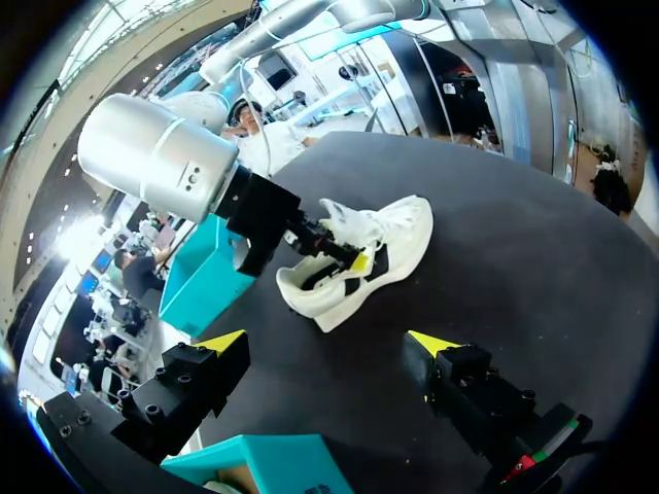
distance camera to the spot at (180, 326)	504 mm
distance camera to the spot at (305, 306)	308 mm
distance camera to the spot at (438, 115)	1643 mm
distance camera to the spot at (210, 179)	167 mm
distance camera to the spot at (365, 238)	303 mm
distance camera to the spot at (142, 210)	4066 mm
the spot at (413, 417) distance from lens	197 mm
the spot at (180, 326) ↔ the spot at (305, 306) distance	463 mm
